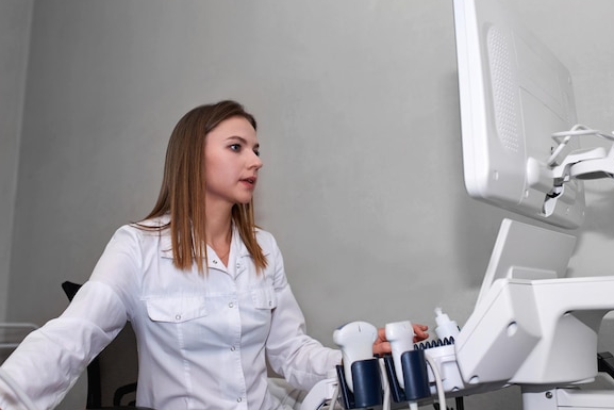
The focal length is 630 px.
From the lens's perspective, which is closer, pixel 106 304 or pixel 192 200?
pixel 106 304

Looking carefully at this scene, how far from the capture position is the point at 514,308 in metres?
0.79

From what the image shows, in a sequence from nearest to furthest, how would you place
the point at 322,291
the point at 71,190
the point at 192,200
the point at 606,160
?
the point at 606,160 → the point at 192,200 → the point at 322,291 → the point at 71,190

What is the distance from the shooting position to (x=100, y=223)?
265cm

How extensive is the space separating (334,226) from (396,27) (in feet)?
2.03

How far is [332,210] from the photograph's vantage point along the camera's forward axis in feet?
6.28

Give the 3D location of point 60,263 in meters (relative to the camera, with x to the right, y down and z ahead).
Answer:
(-1.09, 0.26, 2.77)

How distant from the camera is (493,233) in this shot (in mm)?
1619

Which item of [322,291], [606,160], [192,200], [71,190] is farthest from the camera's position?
[71,190]

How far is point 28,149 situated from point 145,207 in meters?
1.04

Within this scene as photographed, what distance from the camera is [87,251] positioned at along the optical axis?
2.66 metres

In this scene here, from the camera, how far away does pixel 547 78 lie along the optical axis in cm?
113

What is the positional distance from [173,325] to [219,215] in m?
0.30

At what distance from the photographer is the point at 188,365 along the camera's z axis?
51.6 inches

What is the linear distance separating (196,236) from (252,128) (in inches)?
13.0

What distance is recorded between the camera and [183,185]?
1.43 m

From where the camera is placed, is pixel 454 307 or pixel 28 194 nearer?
pixel 454 307

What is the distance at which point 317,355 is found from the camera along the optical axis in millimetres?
1399

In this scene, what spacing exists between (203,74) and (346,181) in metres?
0.83

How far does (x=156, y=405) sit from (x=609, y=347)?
1020mm

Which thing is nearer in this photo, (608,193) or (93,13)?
(608,193)

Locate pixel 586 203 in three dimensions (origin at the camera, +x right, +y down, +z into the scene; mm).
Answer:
(667, -3, 1513)

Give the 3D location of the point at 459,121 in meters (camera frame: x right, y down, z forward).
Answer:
(0.41, -0.22, 1.70)
